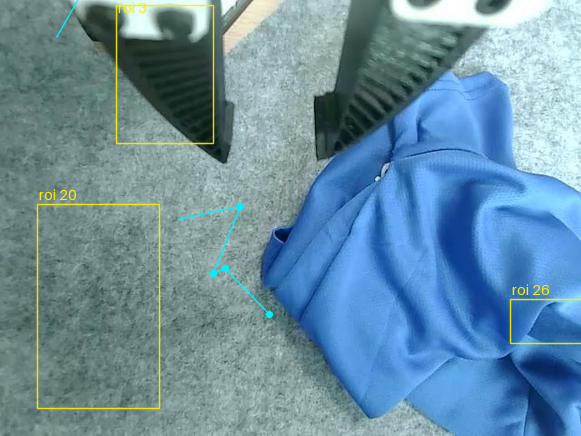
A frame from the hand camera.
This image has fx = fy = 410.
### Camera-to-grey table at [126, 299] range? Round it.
It's 0.22m away.

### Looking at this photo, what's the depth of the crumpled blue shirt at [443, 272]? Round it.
Looks like 0.20m.

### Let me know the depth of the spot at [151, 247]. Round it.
That's 0.22m.

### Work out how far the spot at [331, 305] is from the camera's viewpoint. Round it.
It's roughly 0.20m from the lens.

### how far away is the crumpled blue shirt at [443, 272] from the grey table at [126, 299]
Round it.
About 0.16m, straight-line.

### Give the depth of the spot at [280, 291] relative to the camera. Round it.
Approximately 0.20m.

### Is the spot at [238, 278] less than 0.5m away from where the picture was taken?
yes

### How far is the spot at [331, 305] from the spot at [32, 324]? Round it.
About 0.15m.

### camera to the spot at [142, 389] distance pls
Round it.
Somewhere near 0.21m.

